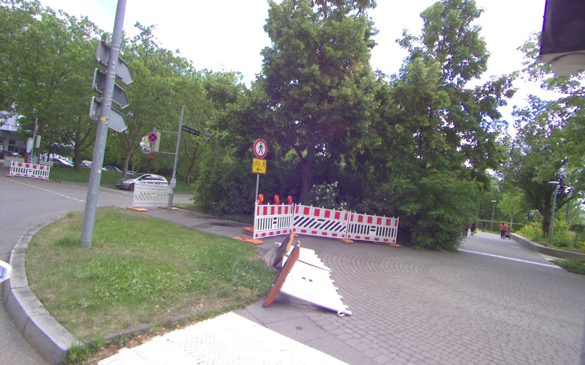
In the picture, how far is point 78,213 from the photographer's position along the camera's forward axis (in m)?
8.33

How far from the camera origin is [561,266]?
1202 centimetres

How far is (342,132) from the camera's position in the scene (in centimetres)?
1349

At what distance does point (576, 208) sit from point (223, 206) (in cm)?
4506

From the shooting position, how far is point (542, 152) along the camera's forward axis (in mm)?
21232

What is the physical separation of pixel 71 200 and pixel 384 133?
1333cm

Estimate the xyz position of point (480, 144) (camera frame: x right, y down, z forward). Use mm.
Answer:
(8134, -1948, 13134)

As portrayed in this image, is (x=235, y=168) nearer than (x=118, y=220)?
No

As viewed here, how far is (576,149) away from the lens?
11455mm

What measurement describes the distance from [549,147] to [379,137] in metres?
20.1

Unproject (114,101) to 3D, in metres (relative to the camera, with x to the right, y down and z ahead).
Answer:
(-3.34, -1.60, 5.59)

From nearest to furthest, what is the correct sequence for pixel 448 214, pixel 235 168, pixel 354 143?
pixel 448 214 → pixel 235 168 → pixel 354 143

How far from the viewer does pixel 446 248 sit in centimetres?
1232

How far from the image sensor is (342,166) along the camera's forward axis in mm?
18757

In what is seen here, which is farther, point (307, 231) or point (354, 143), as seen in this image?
point (354, 143)

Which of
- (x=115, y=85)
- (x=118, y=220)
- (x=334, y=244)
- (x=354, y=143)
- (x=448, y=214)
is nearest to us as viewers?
(x=115, y=85)

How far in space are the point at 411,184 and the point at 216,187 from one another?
8640 millimetres

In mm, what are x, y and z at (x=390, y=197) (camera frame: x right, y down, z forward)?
(3894, 283, 12102)

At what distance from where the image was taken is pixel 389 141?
40.7 ft

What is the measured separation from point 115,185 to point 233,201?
711 inches

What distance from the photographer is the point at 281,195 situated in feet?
45.9

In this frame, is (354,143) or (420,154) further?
(354,143)

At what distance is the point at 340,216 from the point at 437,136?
5.01m
